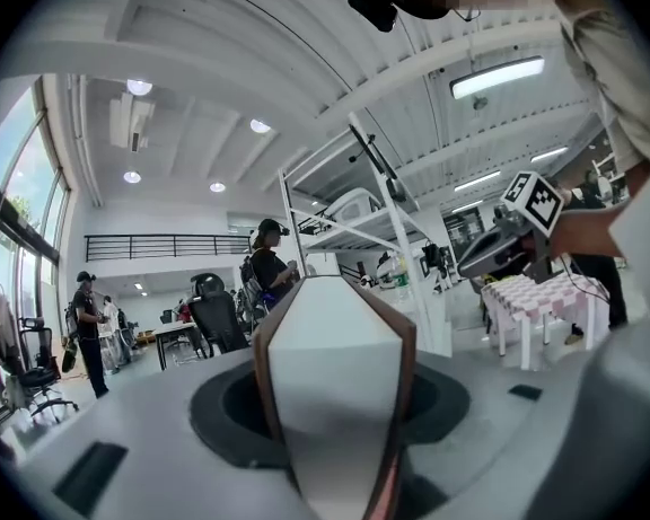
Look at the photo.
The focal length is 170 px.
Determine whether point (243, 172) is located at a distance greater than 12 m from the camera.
no

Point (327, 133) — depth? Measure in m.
1.58 m

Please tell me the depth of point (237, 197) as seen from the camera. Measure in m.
6.06 m

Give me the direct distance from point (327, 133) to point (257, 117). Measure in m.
0.77 m

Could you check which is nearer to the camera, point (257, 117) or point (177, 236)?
point (257, 117)

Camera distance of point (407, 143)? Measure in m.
2.12 m

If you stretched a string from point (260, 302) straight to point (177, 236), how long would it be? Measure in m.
5.22 m

